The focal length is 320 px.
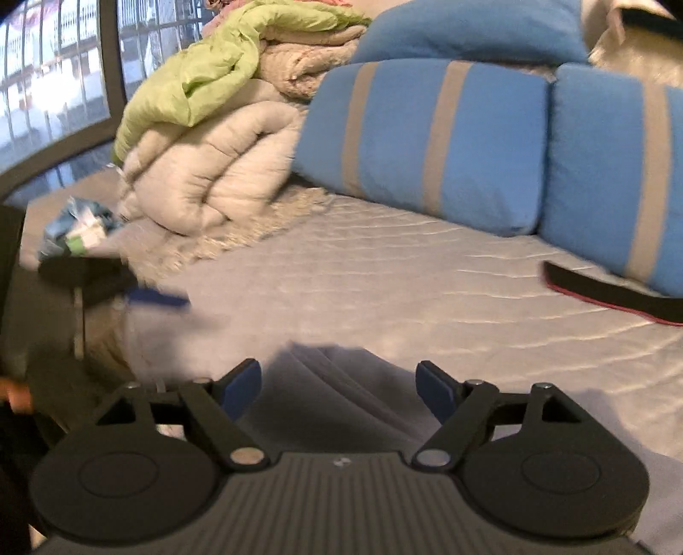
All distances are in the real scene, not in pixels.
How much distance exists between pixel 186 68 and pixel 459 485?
747mm

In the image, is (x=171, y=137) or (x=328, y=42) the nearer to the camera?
(x=171, y=137)

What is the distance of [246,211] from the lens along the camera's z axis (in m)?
0.70

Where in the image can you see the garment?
(324, 371)

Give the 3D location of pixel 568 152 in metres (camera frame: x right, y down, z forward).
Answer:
(0.350, -0.210, 0.358)

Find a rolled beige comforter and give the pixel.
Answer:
(205, 170)

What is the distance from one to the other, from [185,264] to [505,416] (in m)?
0.58

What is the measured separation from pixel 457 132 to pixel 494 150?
0.08 m

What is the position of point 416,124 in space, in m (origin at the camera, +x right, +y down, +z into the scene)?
(0.146, -0.314, 0.532)

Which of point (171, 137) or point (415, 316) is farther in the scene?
point (171, 137)

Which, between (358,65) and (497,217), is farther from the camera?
(358,65)

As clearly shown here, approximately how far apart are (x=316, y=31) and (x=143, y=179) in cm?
64.0

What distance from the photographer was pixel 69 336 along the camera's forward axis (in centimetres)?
14.1

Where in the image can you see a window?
(51,76)

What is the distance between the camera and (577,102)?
321 millimetres

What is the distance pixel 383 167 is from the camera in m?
0.60

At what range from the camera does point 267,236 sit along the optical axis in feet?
2.01

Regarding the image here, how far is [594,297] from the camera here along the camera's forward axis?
12.36 inches

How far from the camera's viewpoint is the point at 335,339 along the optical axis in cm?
33.0

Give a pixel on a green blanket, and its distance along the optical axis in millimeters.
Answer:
(200, 73), 494 millimeters

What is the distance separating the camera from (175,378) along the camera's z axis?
0.32 meters
